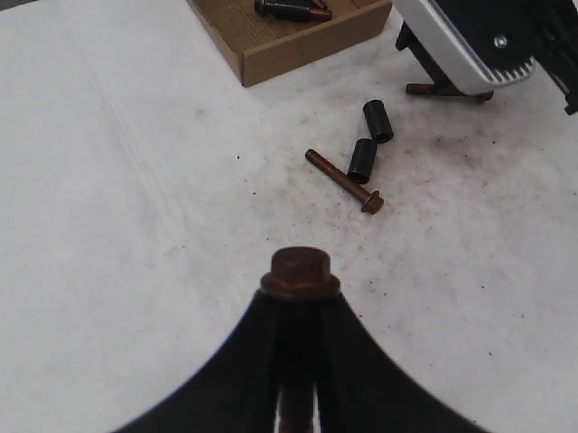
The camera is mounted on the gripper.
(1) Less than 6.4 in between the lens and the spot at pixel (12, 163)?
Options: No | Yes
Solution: No
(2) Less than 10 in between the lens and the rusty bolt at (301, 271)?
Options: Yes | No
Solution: Yes
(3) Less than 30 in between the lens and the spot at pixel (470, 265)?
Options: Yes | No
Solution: Yes
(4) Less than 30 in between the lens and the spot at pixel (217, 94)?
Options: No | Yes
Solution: Yes
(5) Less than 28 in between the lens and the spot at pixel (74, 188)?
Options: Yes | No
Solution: Yes
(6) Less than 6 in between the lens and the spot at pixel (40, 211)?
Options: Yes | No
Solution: No
